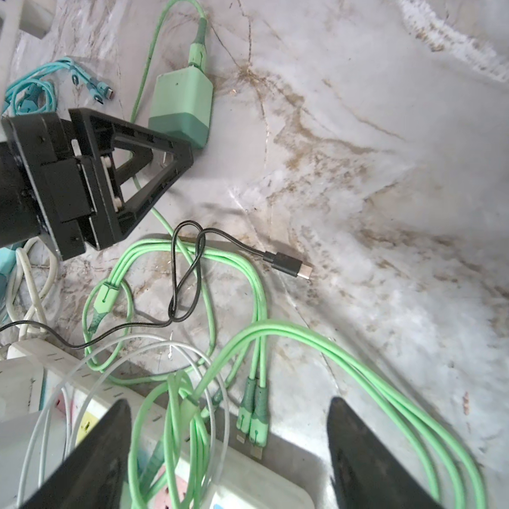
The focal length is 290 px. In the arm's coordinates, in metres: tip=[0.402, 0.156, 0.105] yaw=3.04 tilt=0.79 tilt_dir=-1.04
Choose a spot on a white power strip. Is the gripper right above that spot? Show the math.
White power strip: at (251, 488)
Going straight down, the gripper lands at: (307, 363)
Error right in the picture ≈ -0.026 m
Error up in the picture ≈ -0.059 m
Picture right, in the arm's axes = (cos(yaw), sin(yaw)) = (cos(3.04), sin(3.04)) = (-0.995, 0.101)
Picture up, in the arm's axes = (-sin(yaw), cos(yaw)) = (-0.101, -0.995)
Move = error right · picture right + error up · picture up = -0.026 · (-0.995, 0.101) + (-0.059) · (-0.101, -0.995) = (0.032, 0.056) m
Target = tip + move = (0.402, 0.156) + (0.032, 0.056) = (0.434, 0.212) m
Length of the move = √(0.032² + 0.056²) = 0.064 m
Lined up (within 0.02 m)? 0.064 ≥ 0.02, so no
